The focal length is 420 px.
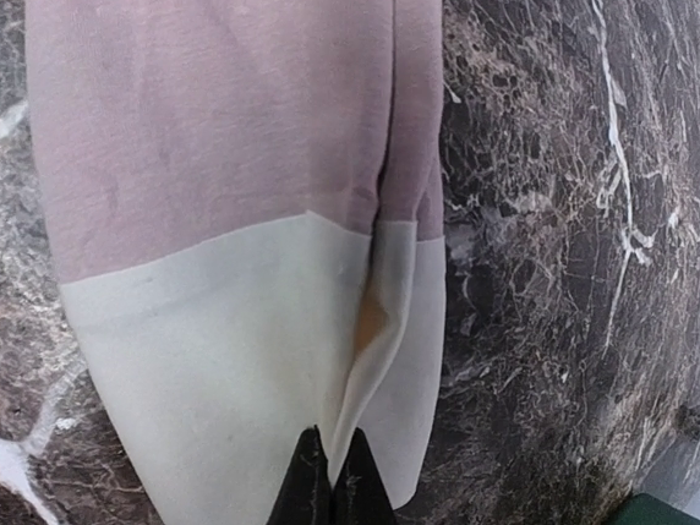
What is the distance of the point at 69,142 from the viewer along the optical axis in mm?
67

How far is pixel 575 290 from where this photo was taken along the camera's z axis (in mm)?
134

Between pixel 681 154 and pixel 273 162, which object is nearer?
pixel 273 162

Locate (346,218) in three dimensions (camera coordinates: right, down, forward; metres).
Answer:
(-0.001, -0.010, 0.093)

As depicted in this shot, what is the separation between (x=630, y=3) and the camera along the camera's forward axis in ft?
0.42

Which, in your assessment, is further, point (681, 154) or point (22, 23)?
point (681, 154)

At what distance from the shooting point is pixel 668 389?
19.5cm

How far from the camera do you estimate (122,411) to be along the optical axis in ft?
0.27

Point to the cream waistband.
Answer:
[229,364]

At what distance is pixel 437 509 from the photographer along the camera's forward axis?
0.13 meters

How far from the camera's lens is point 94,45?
6.4 cm

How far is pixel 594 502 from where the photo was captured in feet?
0.61

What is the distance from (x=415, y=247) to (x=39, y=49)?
0.10 meters

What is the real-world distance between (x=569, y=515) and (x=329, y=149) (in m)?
0.22

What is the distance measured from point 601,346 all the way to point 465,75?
4.74 inches

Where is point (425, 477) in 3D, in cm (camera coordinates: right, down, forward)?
(2.5, 6.9, 12.2)

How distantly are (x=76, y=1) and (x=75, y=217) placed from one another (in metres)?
0.04

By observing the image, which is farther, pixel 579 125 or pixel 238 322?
pixel 579 125
